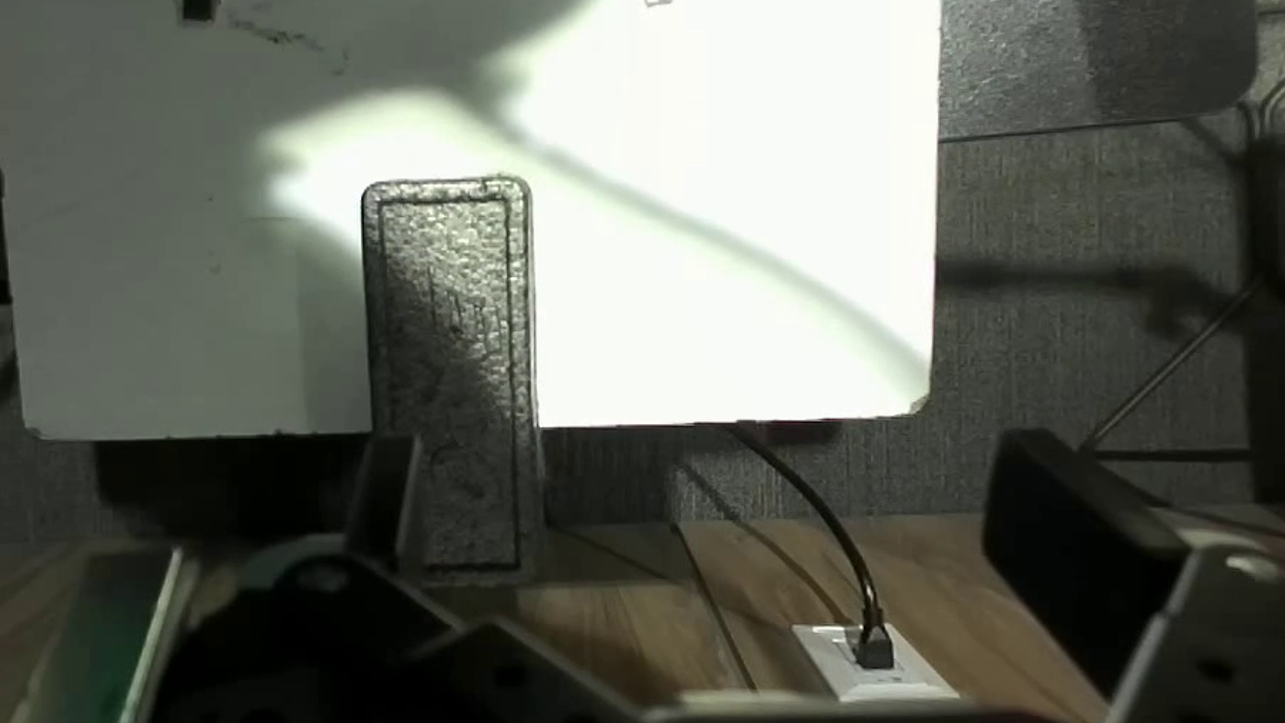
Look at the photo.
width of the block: 53 mm
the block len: 127 mm
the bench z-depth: 345 mm
